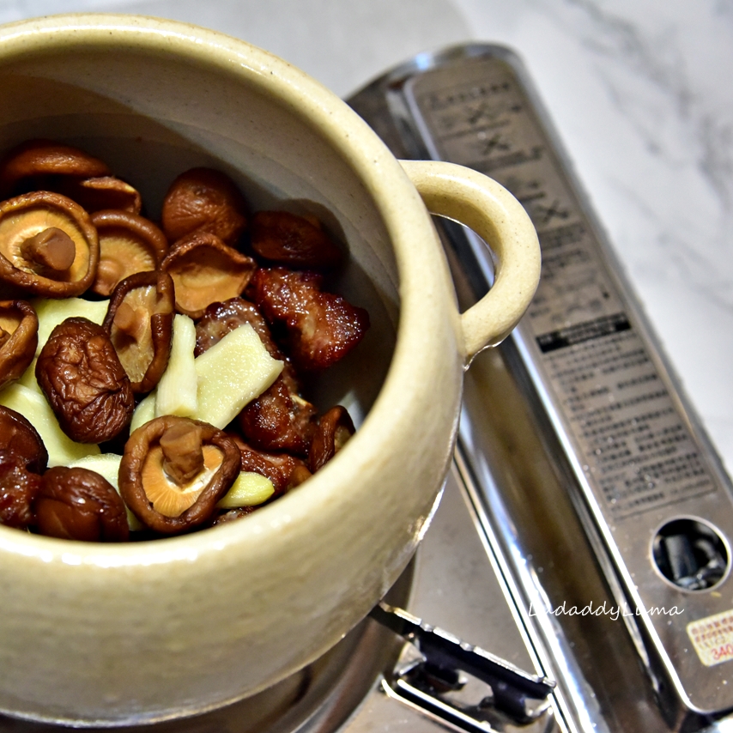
Give the true size of the dried shiitake mushroom at (85, 381) along its longest axis.
Answer:
3.8 cm
Checking: how far is the ceramic pot handle at (496, 233) from the ceramic pot rim at (95, 35)?
Answer:
13.6 cm
